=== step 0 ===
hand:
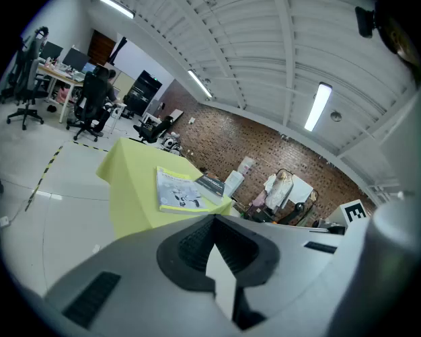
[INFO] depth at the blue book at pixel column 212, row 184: 0.66 metres
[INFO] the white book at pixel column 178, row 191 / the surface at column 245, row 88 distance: 3.29 metres
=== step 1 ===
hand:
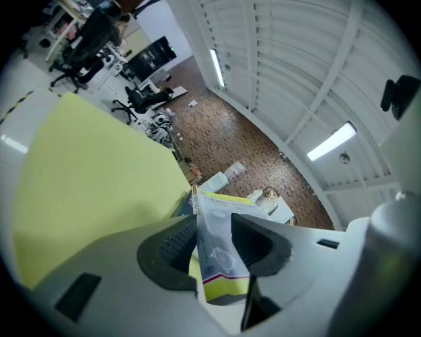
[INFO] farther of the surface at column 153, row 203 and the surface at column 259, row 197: the surface at column 259, row 197
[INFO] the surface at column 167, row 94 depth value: 1.55 metres
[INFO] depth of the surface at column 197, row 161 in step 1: 2.98 metres
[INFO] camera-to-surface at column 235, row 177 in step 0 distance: 2.58 metres
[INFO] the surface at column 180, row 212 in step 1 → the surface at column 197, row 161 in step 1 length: 2.72 metres
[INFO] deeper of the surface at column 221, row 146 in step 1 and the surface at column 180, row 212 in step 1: the surface at column 221, row 146 in step 1
